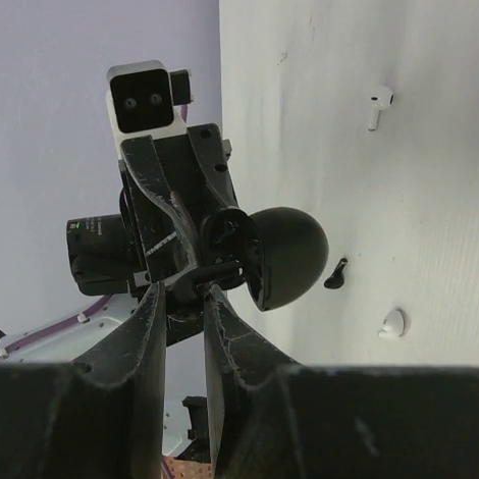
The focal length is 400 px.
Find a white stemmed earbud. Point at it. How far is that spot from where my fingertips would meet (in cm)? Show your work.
Where the fingertips would meet: pixel (186, 291), depth ≈ 14.9 cm
White stemmed earbud: pixel (380, 97), depth ≈ 26.4 cm
Ahead = object depth − fingertip depth = 26.4 − 14.9 = 11.5 cm
Right of the fingertips ≈ 12.8 cm
Down from the fingertips ≈ -11.6 cm
Total distance = √(ahead² + right² + down²) = √(11.5² + 12.8² + (-11.6)²) = 20.8 cm
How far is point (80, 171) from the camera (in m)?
0.734
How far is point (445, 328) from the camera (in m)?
0.241
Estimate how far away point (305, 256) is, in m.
0.152
